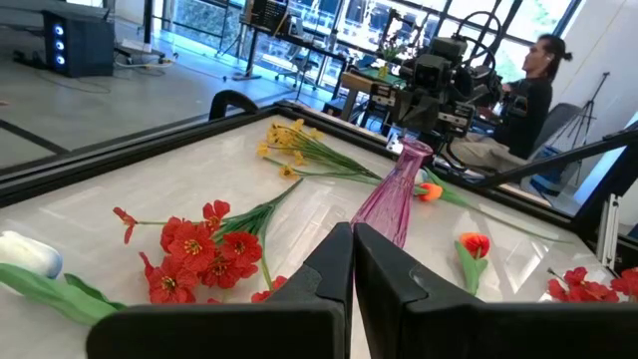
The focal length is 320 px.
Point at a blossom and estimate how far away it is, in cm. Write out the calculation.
Location: (240, 249)
Edges: (220, 249), (261, 249)
Apparent size = 261 - 220 = 41 px
Actual size ~ 3.5 cm
Depth = focal length * actual size / apparent size = 320 * 3.5 / 41 = 27.3 cm
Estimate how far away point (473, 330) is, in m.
0.036
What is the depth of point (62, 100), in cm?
217.9
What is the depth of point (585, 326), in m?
0.035
